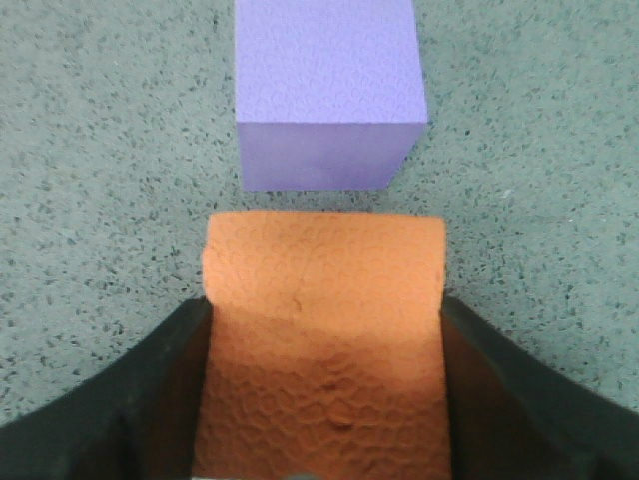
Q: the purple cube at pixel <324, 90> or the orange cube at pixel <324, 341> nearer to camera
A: The orange cube.
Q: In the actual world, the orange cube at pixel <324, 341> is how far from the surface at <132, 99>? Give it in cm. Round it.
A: Approx. 16 centimeters.
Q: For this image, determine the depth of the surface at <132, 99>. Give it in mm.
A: Approx. 213 millimeters.
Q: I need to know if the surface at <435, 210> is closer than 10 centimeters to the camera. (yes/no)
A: No.
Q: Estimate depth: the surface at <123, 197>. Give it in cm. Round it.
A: Approx. 20 centimeters.
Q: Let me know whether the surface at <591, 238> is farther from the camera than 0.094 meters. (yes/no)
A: Yes.
